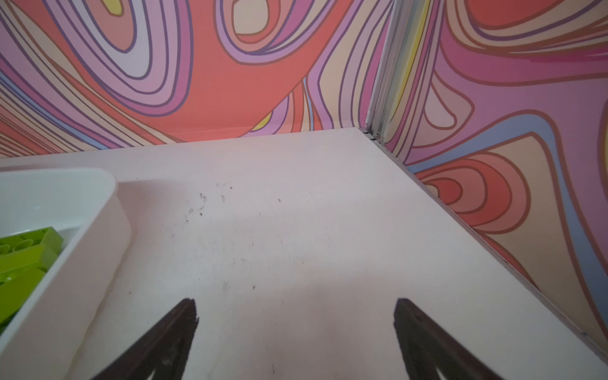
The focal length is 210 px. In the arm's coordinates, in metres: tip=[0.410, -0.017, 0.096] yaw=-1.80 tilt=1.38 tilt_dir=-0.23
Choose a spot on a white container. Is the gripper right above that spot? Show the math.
White container: pixel (68, 199)
Going straight down, the gripper lands at: (288, 374)
Gap right in the image ~ -0.227 m
Gap up in the image ~ 0.125 m
Image right, in the arm's axes = (cos(yaw), sin(yaw)) = (cos(-1.80), sin(-1.80)) = (-0.227, -0.974)
Image up, in the arm's axes = (-sin(yaw), cos(yaw)) = (0.974, -0.227)
Move = gap right * image right + gap up * image up = -0.227 * (-0.227, -0.974) + 0.125 * (0.974, -0.227) = (0.173, 0.193) m
New position = tip + move = (0.410, -0.017) + (0.173, 0.193) = (0.583, 0.176) m
Length of the move = sqrt(0.173**2 + 0.193**2) = 0.259 m
Lined up (within 0.02 m)? 0.259 >= 0.02, so no
